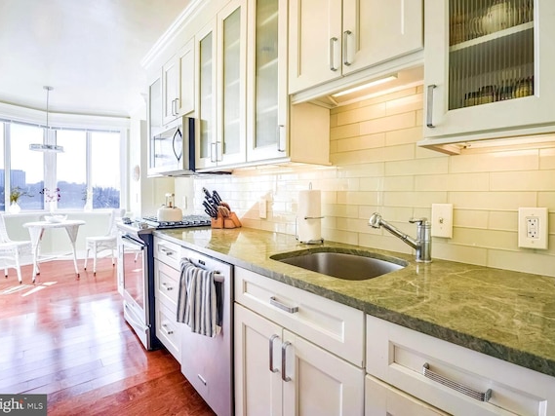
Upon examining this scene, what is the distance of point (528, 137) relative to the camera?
893 mm

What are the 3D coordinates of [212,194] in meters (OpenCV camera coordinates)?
(-0.62, -0.13, 2.87)

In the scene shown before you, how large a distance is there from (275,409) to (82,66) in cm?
402

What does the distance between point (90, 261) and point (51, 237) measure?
87 cm

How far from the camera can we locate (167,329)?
2.09m

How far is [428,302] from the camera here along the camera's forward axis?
76 cm

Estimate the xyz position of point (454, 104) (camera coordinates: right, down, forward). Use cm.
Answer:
(56, -33, 92)

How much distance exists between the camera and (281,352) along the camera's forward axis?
42.6 inches

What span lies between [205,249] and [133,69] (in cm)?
307

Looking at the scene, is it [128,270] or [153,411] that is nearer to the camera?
[153,411]

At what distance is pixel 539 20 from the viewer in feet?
2.47

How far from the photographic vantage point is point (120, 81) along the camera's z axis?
3.98m

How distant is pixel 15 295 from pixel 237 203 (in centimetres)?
301

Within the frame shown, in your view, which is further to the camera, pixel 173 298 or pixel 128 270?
pixel 128 270

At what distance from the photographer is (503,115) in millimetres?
813

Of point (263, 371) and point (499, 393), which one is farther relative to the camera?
point (263, 371)

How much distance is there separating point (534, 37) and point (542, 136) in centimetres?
29

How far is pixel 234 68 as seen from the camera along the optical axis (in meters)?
1.96

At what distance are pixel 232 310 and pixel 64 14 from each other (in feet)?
8.89

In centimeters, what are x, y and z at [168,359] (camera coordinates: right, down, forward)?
(-77, 108, 217)

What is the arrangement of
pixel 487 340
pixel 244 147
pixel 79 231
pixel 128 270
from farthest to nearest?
pixel 79 231 → pixel 128 270 → pixel 244 147 → pixel 487 340

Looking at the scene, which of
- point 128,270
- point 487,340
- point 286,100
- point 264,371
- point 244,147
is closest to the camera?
point 487,340

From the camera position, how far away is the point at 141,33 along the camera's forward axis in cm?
276
